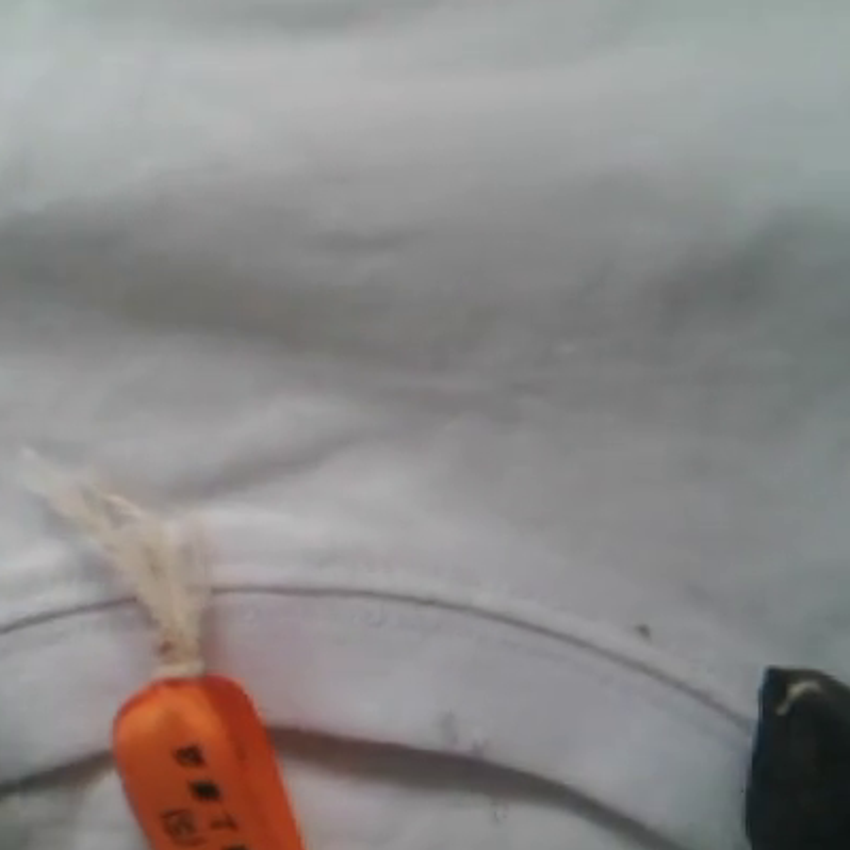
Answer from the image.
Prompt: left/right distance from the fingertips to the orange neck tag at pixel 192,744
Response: Left 0.019m.

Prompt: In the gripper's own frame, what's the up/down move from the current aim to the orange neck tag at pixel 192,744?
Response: Up 0.005m.

